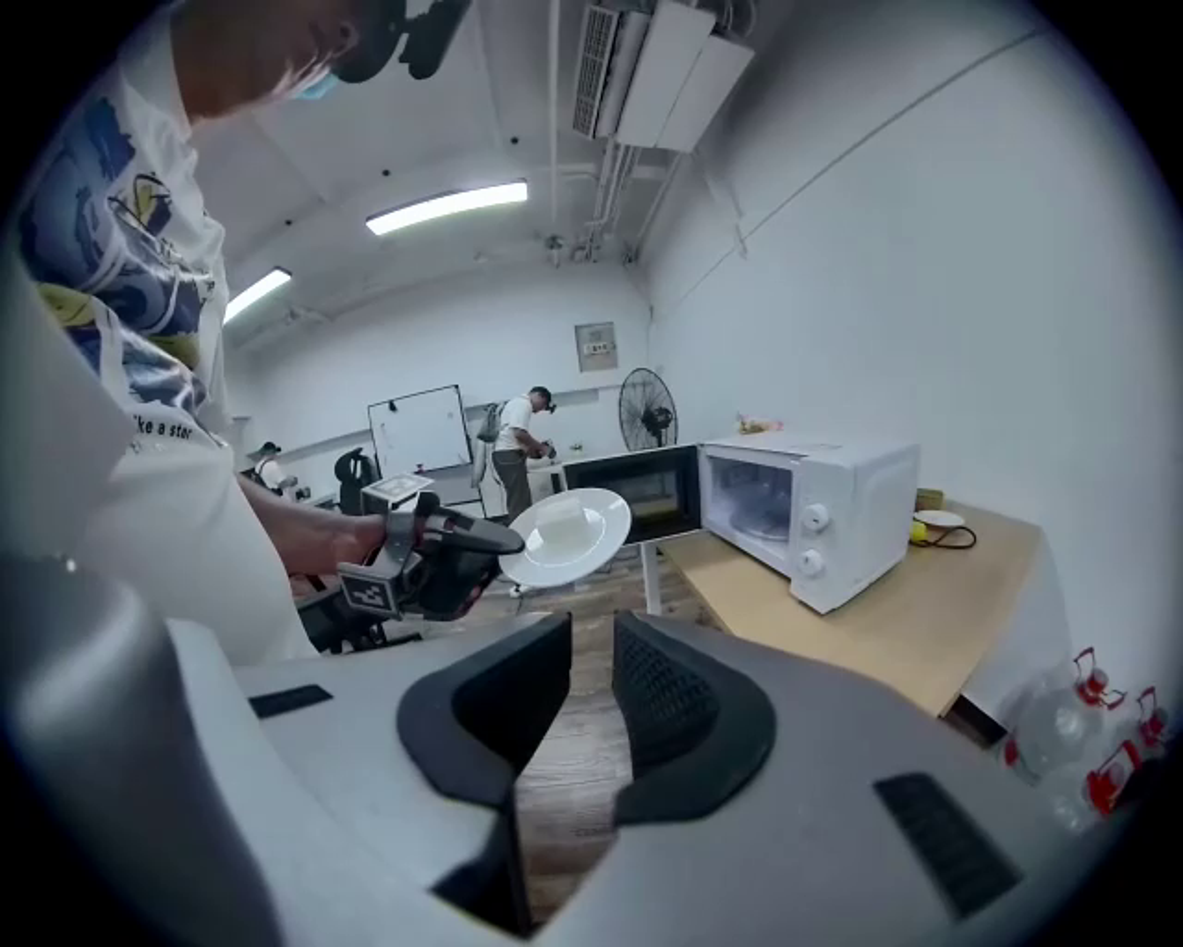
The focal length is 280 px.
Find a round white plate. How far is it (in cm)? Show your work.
Pixel: (573, 531)
Endpoints: (502, 565), (629, 509)
Apparent size = √((629 − 502)² + (565 − 509)²) = 139 px
True size ≈ 15.3 cm
Depth = focal length × true size / apparent size = 280 × 15.3 / 139 = 30.8 cm
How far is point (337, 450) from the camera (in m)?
2.799
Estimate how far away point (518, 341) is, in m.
2.915
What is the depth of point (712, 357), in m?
1.922
